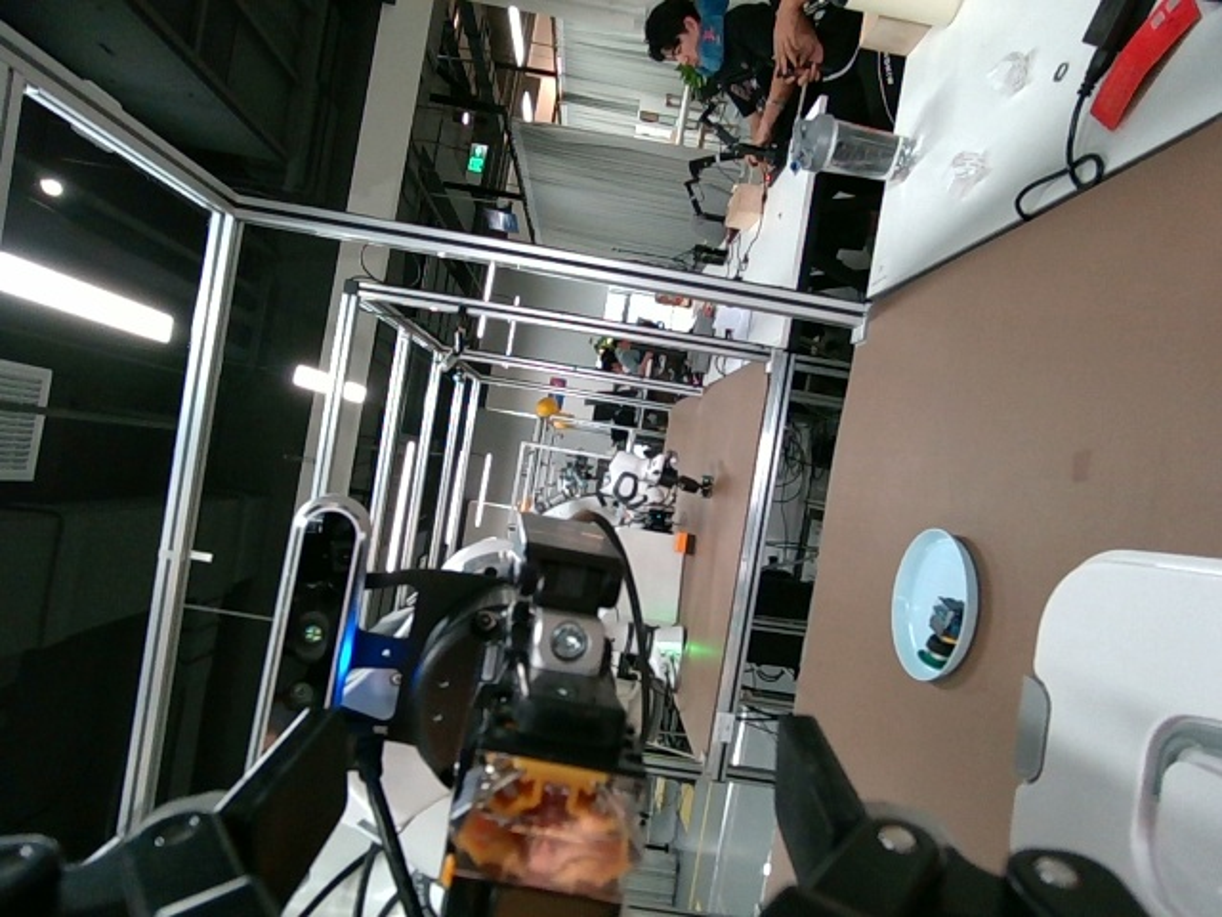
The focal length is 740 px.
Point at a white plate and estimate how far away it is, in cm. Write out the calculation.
Position in the image: (936, 568)
Edges: (934, 530), (934, 679)
Span in the image = 679 − 530 = 149 px
True span ≈ 18.2 cm
Distance = focal length × true span / span in the image = 740 × 18.2 / 149 = 90.4 cm
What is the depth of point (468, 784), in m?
0.227
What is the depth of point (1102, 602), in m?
0.422
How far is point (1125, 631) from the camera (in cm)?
40.1
